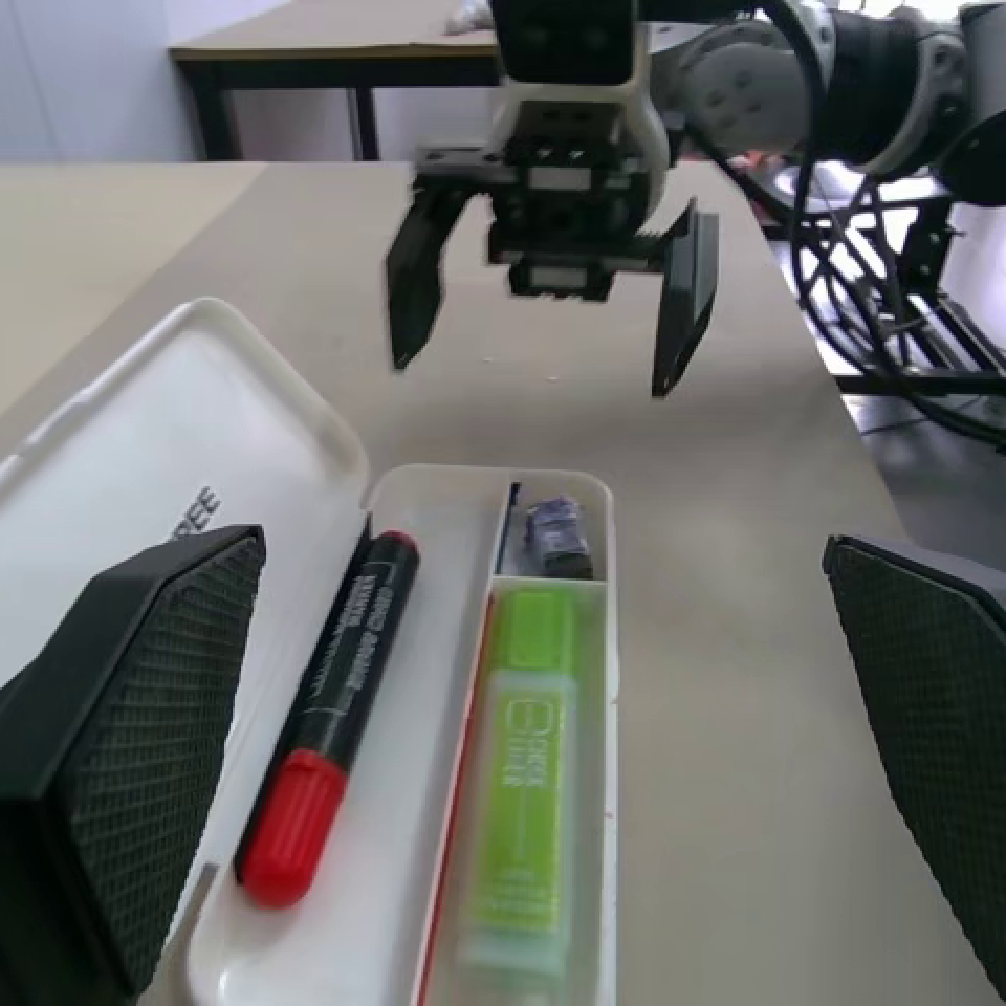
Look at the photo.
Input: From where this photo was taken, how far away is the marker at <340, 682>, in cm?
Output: Approximately 24.0 cm.
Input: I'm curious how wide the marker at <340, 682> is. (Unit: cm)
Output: 1.8 cm, roughly.
